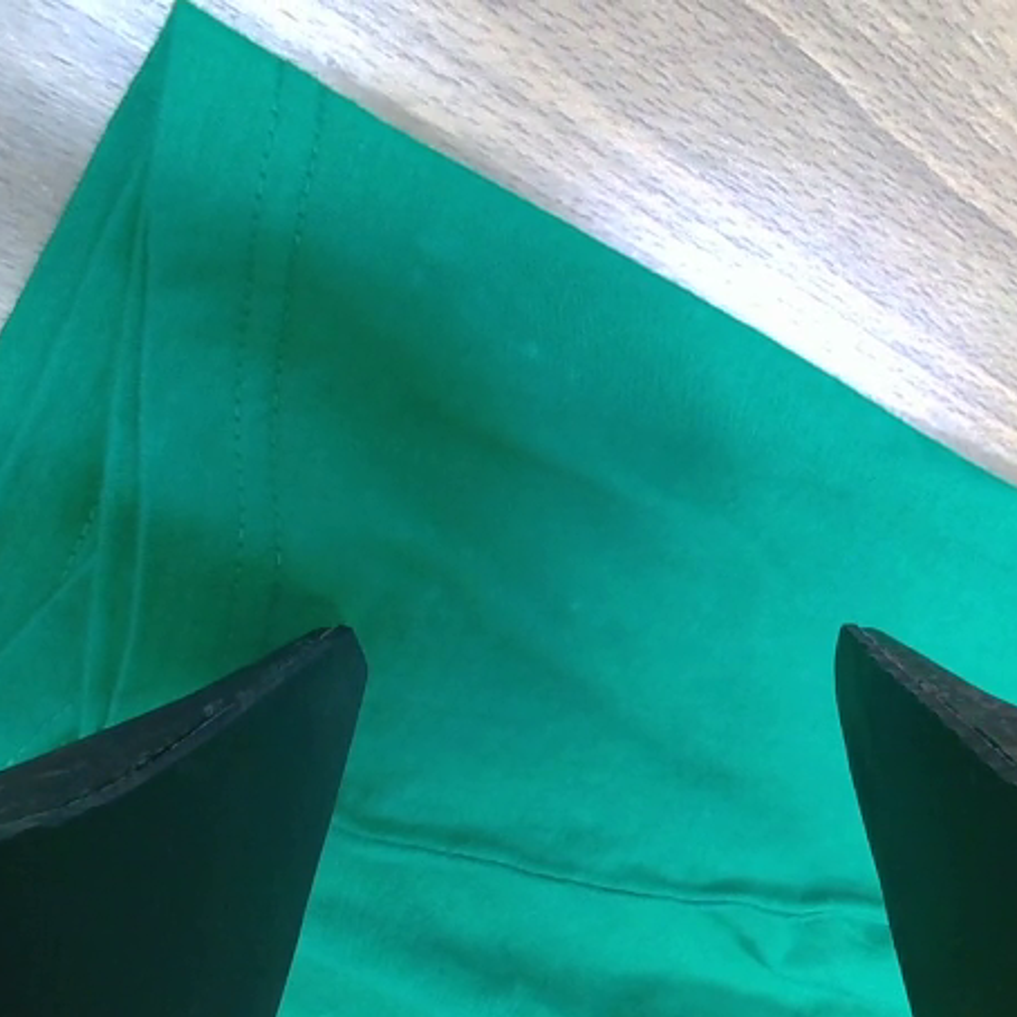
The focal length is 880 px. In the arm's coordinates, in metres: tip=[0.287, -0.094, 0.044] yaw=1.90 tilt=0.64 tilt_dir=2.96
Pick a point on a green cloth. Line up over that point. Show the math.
Green cloth: at (308, 381)
Where the gripper would land: (548, 581)
Offset right in the image ≈ -0.041 m
Offset up in the image ≈ 0.044 m
Image right, in the arm's axes = (cos(yaw), sin(yaw)) = (cos(1.90), sin(1.90)) = (-0.323, 0.946)
Image up, in the arm's axes = (-sin(yaw), cos(yaw)) = (-0.946, -0.323)
Move = offset right × image right + offset up × image up = -0.041 × (-0.323, 0.946) + 0.044 × (-0.946, -0.323) = (-0.028, -0.053) m
Goal = tip + move = (0.287, -0.094) + (-0.028, -0.053) = (0.259, -0.147) m
Distance to move = √((-0.028)² + (-0.053)²) = 0.060 m
Lined up before moving (within 0.02 m)? 0.060 ≥ 0.02, so no
